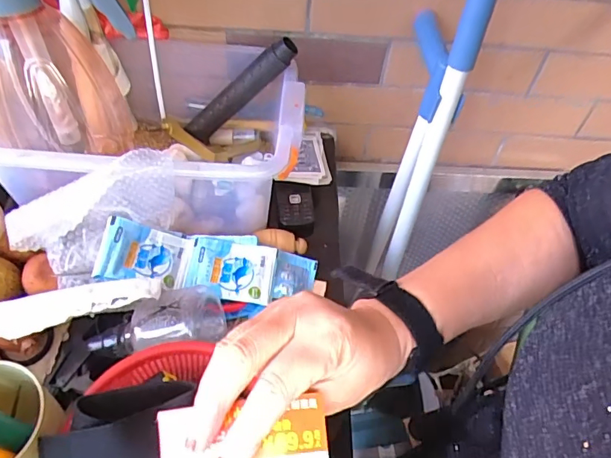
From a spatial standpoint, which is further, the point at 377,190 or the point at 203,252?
the point at 377,190

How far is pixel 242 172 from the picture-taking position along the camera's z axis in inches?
17.25

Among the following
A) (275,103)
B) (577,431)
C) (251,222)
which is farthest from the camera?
(275,103)

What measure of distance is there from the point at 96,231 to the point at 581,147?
2.173 ft

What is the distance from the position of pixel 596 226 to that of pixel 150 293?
0.32m

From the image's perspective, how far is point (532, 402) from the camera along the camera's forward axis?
232 millimetres

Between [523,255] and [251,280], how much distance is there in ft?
0.82

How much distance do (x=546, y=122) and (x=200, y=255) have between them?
0.52 m

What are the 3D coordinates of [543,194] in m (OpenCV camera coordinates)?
(0.188, -0.027, 0.374)

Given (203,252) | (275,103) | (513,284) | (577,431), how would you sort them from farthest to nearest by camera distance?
(275,103) → (203,252) → (513,284) → (577,431)

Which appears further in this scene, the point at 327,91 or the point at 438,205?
the point at 438,205

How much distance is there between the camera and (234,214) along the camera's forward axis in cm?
55.4

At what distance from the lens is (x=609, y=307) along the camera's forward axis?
22.1 cm

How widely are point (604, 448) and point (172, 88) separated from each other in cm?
59.2

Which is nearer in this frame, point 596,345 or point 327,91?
point 596,345

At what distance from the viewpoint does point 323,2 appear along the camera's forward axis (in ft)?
1.84

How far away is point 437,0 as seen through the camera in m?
0.56

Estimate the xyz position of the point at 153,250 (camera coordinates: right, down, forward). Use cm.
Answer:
(-15.3, 2.2, 47.9)

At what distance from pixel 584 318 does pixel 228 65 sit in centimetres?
49.3

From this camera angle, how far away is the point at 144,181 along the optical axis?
1.407 feet

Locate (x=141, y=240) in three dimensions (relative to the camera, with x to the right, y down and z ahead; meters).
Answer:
(-0.165, 0.011, 0.478)

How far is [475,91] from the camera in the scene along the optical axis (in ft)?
2.09

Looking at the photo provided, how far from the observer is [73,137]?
1.703 ft
